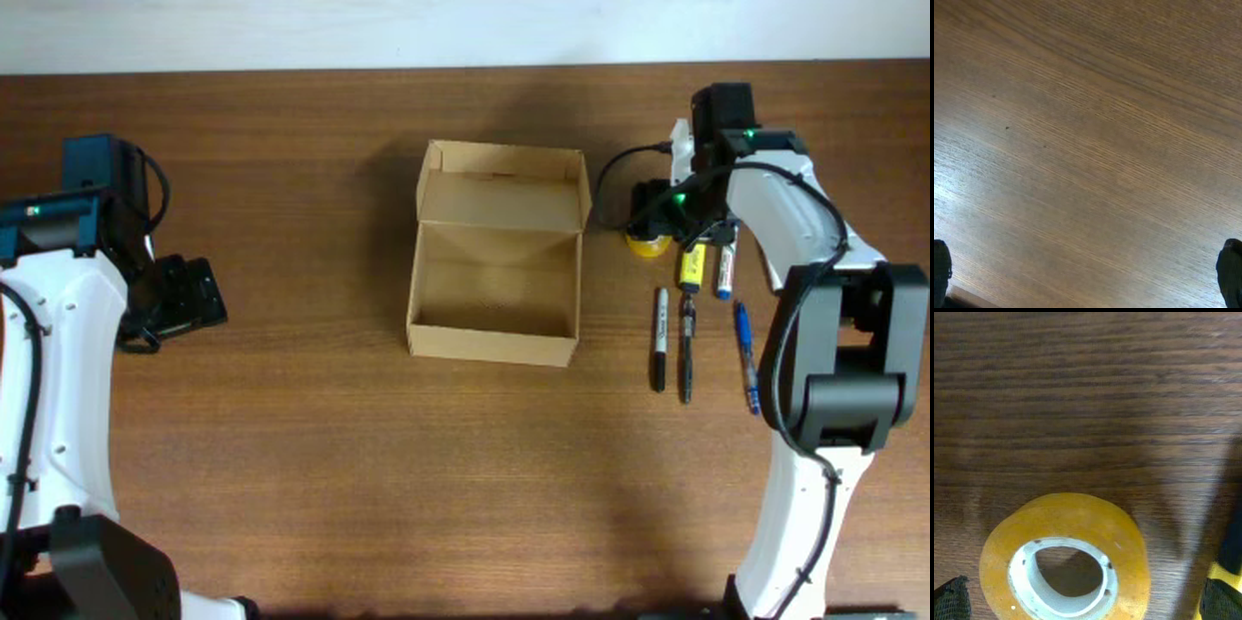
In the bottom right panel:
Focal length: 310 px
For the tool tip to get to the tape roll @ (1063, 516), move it 0.01 meters left, 0.02 meters up and 0.01 meters forward.
